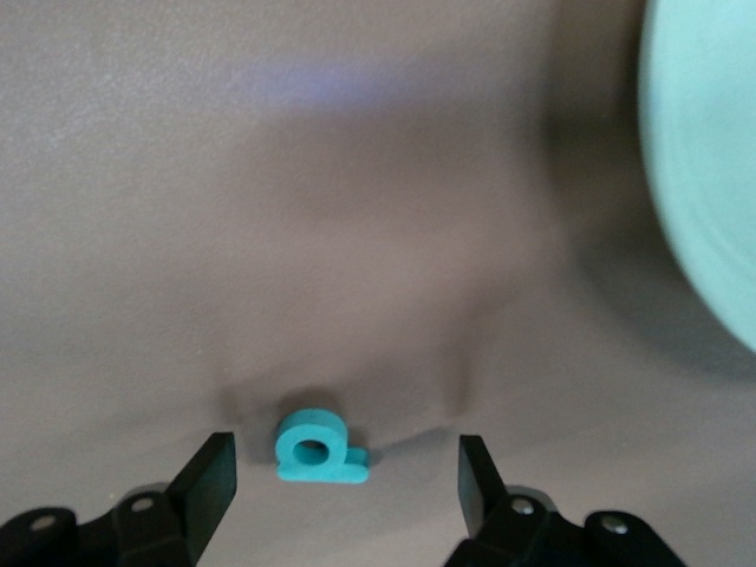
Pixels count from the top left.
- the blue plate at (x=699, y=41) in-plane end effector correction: 9.0 cm right, 12.5 cm up
